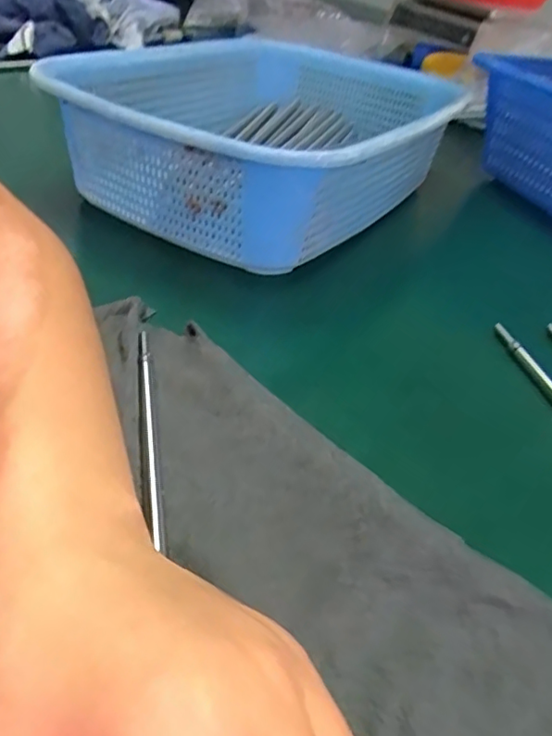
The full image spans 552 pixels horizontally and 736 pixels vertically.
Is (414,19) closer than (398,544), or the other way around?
(398,544)

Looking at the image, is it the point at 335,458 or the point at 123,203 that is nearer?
the point at 335,458

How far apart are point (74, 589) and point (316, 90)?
52.2 centimetres

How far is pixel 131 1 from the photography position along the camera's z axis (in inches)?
35.21

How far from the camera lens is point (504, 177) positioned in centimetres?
56.9

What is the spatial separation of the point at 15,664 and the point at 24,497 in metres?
0.048

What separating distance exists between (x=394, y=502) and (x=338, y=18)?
0.951 meters

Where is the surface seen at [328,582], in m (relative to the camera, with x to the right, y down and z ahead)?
(0.019, 0.076, 0.208)

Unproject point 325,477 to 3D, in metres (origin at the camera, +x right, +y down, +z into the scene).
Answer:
(0.020, 0.044, 0.237)

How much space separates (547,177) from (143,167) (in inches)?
14.49

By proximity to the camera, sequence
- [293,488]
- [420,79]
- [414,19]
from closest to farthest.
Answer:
1. [293,488]
2. [420,79]
3. [414,19]

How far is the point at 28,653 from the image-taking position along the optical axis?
133 mm

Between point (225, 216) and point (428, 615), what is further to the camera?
point (225, 216)

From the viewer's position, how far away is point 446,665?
191 millimetres

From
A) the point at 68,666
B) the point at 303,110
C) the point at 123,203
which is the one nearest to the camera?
the point at 68,666

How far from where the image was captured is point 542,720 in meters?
0.184

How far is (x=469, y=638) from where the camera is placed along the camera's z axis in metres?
0.200

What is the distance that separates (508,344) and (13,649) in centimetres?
30.5

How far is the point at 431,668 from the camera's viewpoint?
18.8cm

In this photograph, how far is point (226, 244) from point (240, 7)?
0.759 m

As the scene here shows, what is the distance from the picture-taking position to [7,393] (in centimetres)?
19.5

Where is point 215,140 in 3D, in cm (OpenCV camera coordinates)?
(-3.3, -12.4, 32.1)

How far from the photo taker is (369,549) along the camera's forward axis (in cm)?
21.3
